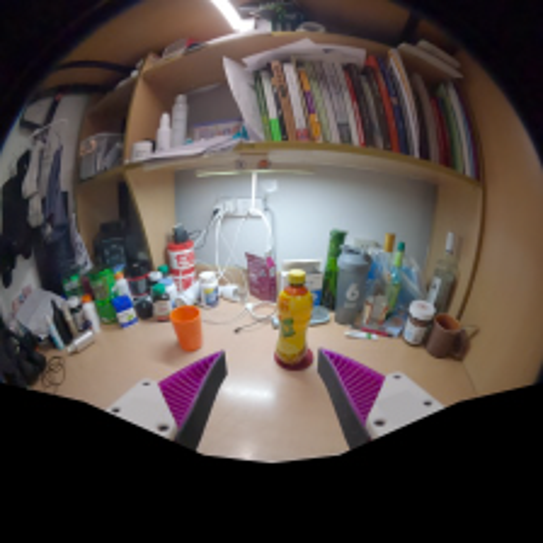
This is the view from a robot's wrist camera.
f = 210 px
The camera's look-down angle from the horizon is 21°.
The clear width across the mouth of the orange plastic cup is 6.8 centimeters.
